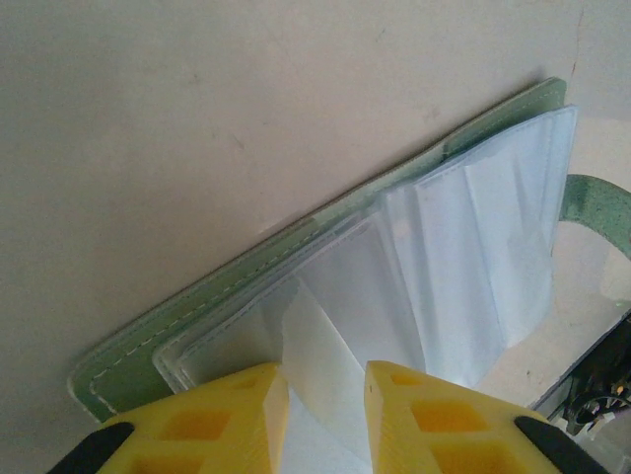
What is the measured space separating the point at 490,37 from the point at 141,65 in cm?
9.4

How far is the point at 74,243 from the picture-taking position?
0.06 metres

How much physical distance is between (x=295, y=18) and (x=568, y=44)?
0.11m

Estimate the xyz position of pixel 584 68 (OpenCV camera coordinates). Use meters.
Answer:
(0.100, -0.062, 0.143)

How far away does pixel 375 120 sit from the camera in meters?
0.09

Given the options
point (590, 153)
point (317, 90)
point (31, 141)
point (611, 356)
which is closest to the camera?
point (31, 141)

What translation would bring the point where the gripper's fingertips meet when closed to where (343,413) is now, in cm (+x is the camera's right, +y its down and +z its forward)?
(0.7, 1.8, 2.2)

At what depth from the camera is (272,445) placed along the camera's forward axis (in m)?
0.08

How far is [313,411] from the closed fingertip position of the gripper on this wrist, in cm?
1.9

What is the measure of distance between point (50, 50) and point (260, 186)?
0.04m

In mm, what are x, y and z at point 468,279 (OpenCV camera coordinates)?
(52, 15, 132)

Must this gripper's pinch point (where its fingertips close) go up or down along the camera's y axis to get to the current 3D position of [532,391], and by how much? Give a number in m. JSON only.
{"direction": "down", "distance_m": 0.058}

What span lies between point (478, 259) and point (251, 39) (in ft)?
0.33

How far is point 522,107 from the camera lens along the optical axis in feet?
0.41

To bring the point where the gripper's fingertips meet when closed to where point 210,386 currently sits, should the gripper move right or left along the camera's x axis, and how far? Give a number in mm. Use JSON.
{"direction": "left", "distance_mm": 23}

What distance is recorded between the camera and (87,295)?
68 millimetres

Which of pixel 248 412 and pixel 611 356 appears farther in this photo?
pixel 611 356

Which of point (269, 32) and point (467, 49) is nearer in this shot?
point (269, 32)

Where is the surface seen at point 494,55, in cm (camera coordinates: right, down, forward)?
(5.2, -5.2, 11.1)

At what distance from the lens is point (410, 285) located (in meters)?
0.12

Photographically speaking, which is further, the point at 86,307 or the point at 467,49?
the point at 467,49

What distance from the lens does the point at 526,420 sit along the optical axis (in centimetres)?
6.2

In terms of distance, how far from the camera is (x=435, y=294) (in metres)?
0.12

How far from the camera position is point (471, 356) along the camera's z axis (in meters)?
0.15

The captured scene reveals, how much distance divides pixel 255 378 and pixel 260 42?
0.07m

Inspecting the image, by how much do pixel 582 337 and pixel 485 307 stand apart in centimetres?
16.2

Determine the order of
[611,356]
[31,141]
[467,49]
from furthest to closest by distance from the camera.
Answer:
[611,356], [467,49], [31,141]
